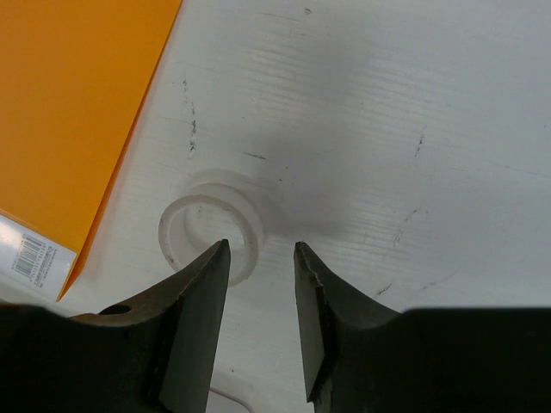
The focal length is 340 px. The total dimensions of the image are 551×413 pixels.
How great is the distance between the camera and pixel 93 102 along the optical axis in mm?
158

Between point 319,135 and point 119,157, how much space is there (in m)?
0.099

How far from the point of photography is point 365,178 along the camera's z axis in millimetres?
160

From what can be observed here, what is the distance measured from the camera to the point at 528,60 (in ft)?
0.441

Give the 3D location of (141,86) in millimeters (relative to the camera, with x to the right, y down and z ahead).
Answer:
(-62, -58, 154)

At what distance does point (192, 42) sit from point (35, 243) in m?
0.138

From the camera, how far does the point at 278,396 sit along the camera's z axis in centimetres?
21.7

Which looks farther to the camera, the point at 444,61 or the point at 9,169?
the point at 9,169

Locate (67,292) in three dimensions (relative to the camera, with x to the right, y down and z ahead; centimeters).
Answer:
(-13.0, 5.1, 20.9)

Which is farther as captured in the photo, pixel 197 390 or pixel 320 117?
pixel 320 117

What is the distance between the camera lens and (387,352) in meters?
0.040

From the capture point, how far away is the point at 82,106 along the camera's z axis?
0.159 meters

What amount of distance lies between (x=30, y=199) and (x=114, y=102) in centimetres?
7.3

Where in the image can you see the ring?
[211,225]

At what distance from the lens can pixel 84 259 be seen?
0.646ft

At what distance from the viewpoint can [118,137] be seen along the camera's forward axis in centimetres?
16.3

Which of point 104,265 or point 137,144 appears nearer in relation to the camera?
point 137,144

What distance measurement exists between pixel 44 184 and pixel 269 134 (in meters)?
0.121
